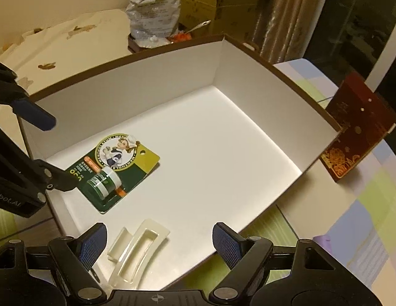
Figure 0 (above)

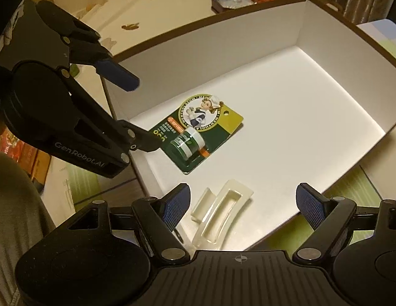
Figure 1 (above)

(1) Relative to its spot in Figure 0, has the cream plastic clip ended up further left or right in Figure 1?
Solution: right
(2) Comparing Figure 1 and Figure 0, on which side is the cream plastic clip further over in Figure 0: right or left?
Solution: left
